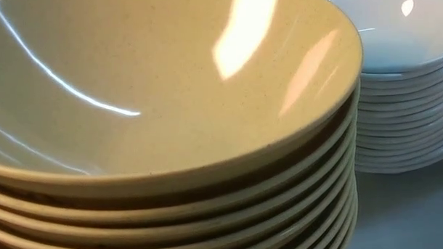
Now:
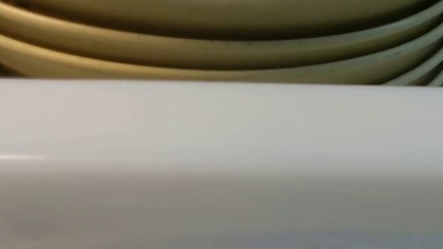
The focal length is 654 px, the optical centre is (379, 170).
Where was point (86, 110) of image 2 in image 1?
out of view
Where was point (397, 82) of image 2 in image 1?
out of view
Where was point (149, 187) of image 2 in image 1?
out of view
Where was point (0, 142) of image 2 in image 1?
out of view
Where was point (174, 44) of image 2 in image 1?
out of view
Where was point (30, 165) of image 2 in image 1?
out of view
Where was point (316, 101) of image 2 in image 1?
out of view
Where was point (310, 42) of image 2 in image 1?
out of view
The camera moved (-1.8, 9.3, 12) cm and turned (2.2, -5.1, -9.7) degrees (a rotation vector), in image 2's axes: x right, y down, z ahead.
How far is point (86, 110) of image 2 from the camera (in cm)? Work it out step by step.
Same point in image 1: out of view, so can't triangulate
Estimated depth ≈ 12.5 cm
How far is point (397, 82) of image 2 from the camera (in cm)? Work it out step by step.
Same point in image 1: out of view, so can't triangulate
Estimated depth ≈ 22.7 cm
